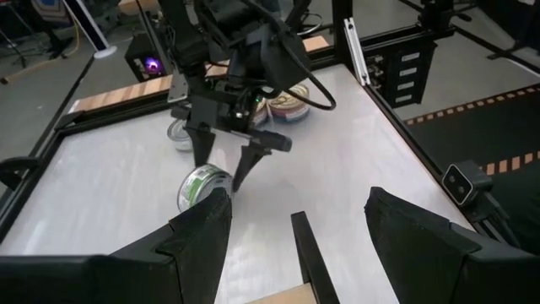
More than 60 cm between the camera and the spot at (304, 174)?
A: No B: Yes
A: No
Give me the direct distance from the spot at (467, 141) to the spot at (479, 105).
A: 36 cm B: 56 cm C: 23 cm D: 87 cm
A: 36 cm
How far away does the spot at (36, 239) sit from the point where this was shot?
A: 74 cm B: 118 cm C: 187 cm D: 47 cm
D: 47 cm
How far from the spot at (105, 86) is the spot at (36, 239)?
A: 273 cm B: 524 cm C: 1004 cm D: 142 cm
A: 273 cm
